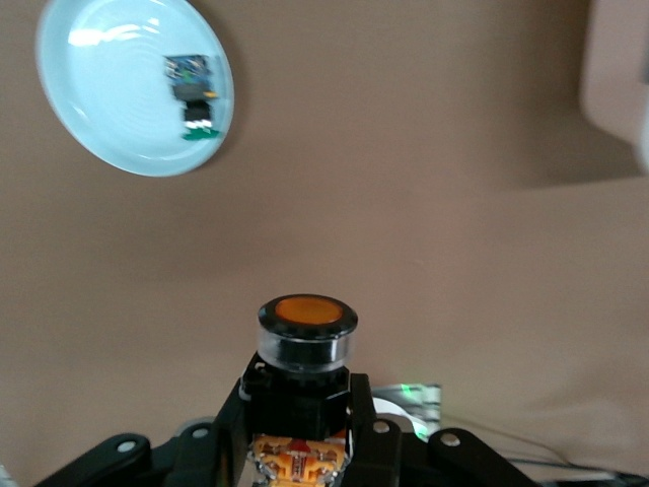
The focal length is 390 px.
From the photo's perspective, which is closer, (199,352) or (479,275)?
(479,275)

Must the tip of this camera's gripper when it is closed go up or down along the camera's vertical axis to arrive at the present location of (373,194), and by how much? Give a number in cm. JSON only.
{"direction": "up", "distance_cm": 12.3}

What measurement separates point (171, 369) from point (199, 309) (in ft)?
0.41

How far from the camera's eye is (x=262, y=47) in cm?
38.2

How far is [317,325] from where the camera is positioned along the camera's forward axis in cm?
13.4

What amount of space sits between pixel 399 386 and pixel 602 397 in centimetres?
30.9

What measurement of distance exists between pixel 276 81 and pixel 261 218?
0.15 meters

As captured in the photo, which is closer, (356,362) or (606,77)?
(606,77)

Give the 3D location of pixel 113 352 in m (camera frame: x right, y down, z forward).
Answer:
(-0.315, 0.153, 0.572)

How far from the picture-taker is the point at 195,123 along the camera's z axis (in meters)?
0.39

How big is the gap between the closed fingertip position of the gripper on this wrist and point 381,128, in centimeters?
32.1

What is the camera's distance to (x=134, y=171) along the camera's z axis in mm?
426

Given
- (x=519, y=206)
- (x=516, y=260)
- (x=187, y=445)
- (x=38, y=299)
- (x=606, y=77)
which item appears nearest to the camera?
(x=187, y=445)

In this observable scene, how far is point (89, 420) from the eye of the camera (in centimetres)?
64.2

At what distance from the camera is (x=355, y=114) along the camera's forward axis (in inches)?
16.11

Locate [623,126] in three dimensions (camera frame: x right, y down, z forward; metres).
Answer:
(0.249, -0.103, 0.328)

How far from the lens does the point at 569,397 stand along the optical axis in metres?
0.59

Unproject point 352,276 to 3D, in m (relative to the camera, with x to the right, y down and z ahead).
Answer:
(0.031, 0.036, 0.502)

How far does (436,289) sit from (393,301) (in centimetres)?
5.7

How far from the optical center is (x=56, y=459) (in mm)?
691

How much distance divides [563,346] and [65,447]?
2.700 ft

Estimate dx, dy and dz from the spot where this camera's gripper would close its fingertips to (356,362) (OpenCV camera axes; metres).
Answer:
(0.052, 0.104, 0.405)

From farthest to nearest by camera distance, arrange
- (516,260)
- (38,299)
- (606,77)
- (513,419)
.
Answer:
(513,419) > (38,299) > (516,260) > (606,77)

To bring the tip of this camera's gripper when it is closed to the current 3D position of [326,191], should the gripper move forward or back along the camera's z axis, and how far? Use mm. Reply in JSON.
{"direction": "forward", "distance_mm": 285}

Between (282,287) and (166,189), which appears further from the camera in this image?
(282,287)

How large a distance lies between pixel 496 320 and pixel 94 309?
54.8cm

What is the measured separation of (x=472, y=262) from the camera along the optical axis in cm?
48.7
